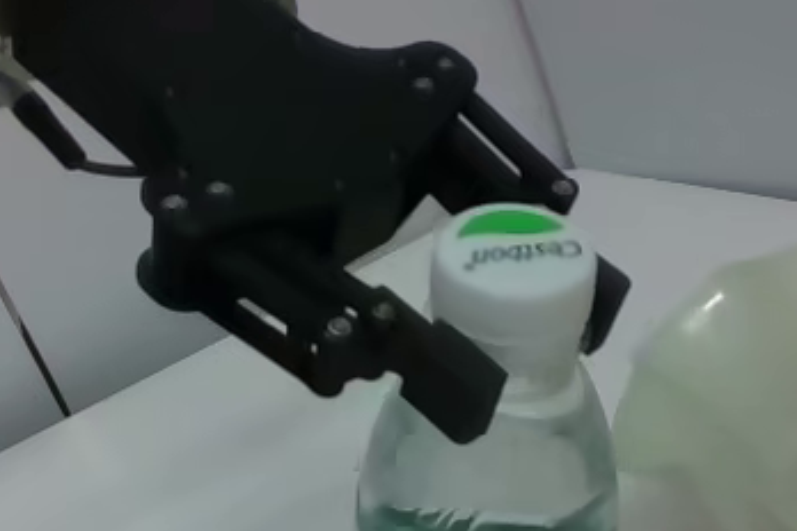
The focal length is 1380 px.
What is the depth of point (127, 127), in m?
0.30
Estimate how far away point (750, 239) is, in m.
0.67
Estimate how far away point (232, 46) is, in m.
0.30
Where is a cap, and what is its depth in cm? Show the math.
Location: (514, 268)
Endpoints: (434, 271), (594, 281)
Size in the image = sqrt((594 - 434)^2 + (281 - 271)^2) = 160 px
Real size: about 3.3 cm
Distance = focal length * real size / size in the image = 1380 * 3.3 / 160 = 28.5 cm
